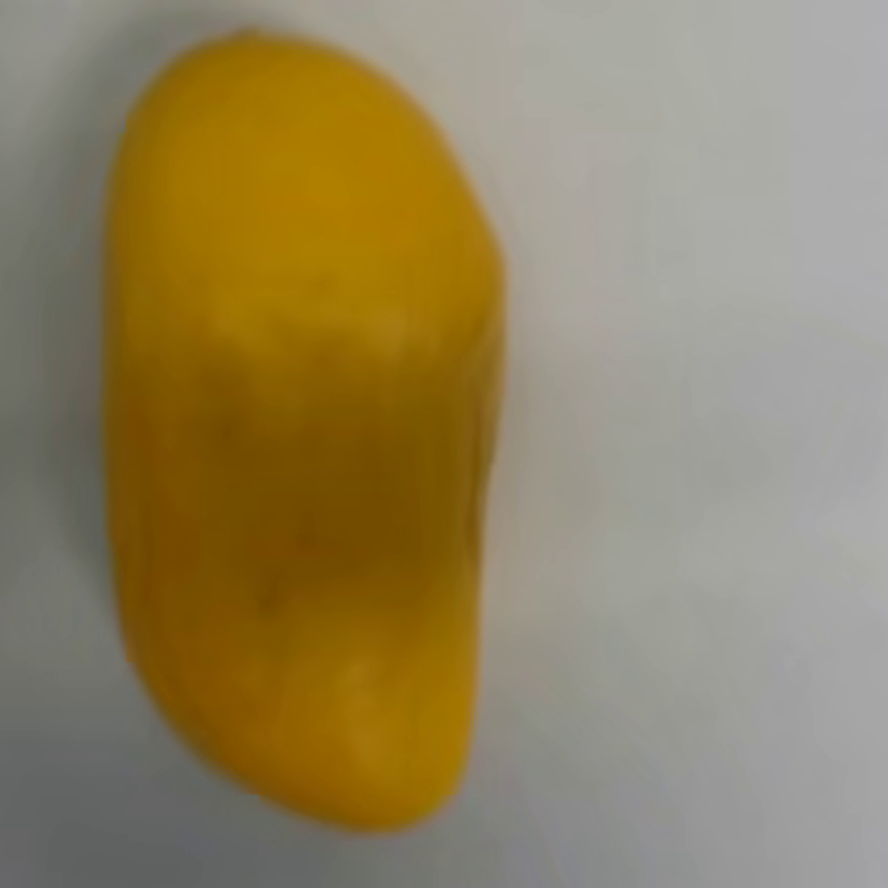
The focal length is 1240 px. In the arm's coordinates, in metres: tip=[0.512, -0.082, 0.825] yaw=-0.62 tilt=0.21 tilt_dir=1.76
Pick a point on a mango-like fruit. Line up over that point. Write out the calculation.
Mango-like fruit: pixel (305, 259)
Going straight down, the gripper lands at: (498, 549)
Gap right in the picture ≈ -0.024 m
Gap up in the picture ≈ 0.049 m
Picture right, in the arm's axes = (cos(yaw), sin(yaw)) = (cos(-0.62), sin(-0.62)) = (0.814, -0.581)
Picture up, in the arm's axes = (-sin(yaw), cos(yaw)) = (0.581, 0.814)
Move = gap right · picture right + gap up · picture up = -0.024 · (0.814, -0.581) + 0.049 · (0.581, 0.814) = (0.009, 0.054) m
New position = tip + move = (0.512, -0.082) + (0.009, 0.054) = (0.521, -0.028) m
Length of the move = √(0.009² + 0.054²) = 0.055 m
Lined up before the move (within 0.02 m)? 0.055 ≥ 0.02, so no
